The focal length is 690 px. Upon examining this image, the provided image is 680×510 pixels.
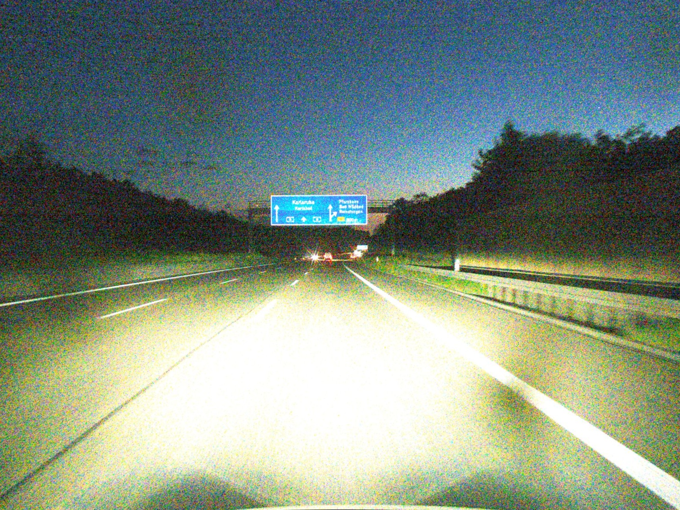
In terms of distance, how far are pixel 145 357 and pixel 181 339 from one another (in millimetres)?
2092

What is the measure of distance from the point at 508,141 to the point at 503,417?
4330 cm

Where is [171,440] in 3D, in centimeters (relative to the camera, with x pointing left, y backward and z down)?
(140, -568, 146)

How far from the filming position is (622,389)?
319 inches

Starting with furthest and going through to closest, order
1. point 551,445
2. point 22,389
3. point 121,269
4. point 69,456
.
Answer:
point 121,269 > point 22,389 > point 551,445 > point 69,456

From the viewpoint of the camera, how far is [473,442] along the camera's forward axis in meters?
5.74

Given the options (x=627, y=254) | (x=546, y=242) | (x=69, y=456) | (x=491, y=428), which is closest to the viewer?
(x=69, y=456)

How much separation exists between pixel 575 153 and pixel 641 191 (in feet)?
99.8

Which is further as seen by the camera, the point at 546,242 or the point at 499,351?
the point at 546,242

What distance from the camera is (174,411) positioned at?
666 centimetres

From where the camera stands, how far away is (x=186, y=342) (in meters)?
11.7

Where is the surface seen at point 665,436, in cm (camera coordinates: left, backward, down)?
(-282, -597, 150)

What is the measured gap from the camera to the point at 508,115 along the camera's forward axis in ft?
158

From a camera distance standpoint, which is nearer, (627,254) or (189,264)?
(627,254)

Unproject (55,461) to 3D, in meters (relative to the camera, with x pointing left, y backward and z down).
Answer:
(2.09, -5.04, 1.44)

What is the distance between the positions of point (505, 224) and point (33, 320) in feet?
66.8

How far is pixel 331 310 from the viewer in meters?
18.8

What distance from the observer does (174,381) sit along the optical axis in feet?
26.9

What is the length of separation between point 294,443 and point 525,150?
4343cm

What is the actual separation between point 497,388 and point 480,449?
8.29 feet

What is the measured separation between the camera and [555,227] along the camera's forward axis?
23.3 metres

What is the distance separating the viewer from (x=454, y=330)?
556 inches
